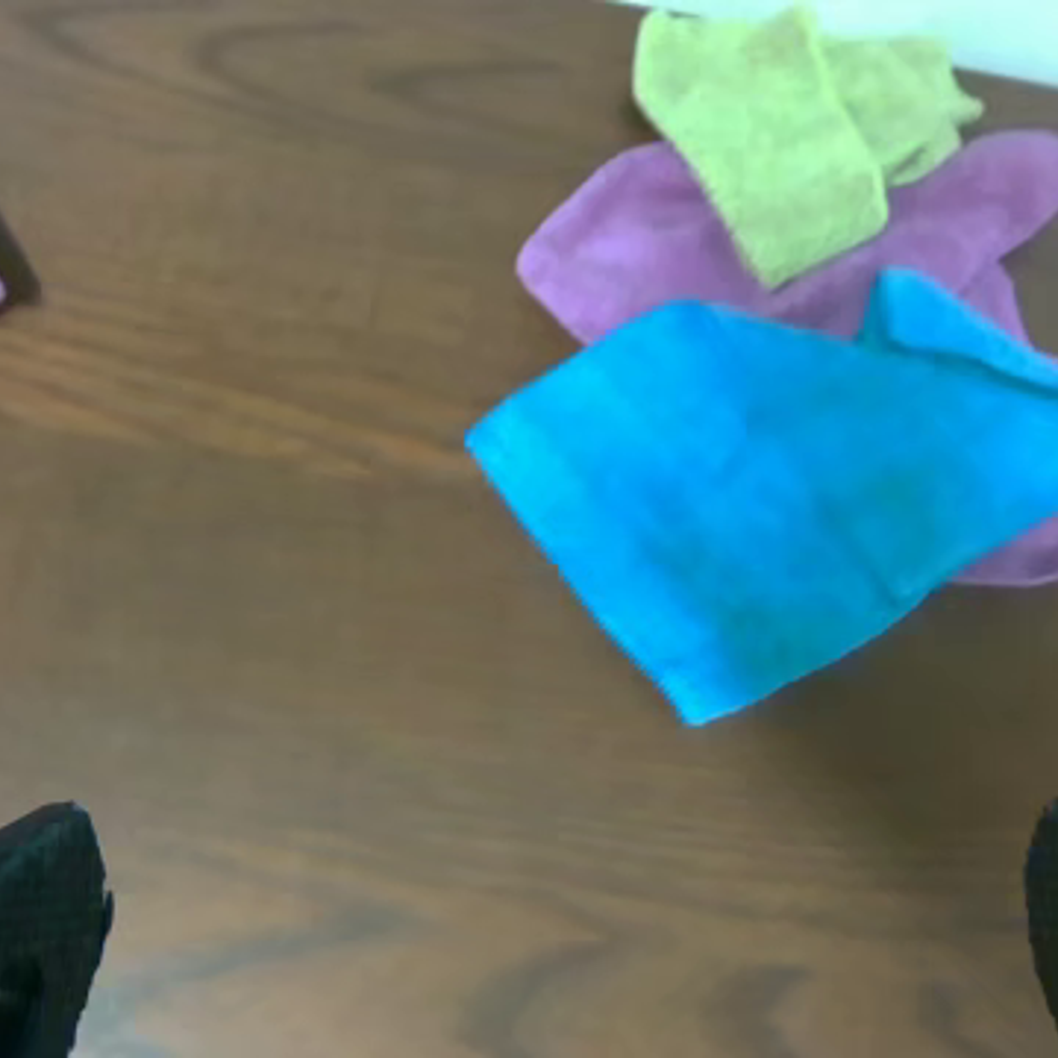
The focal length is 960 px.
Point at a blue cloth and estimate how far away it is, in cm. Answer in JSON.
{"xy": [756, 471], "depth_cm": 42.8}
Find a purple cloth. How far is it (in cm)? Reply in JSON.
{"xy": [627, 251], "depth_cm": 47.8}
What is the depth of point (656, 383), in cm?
44.3
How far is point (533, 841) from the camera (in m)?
0.372
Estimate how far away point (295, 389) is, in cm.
44.1
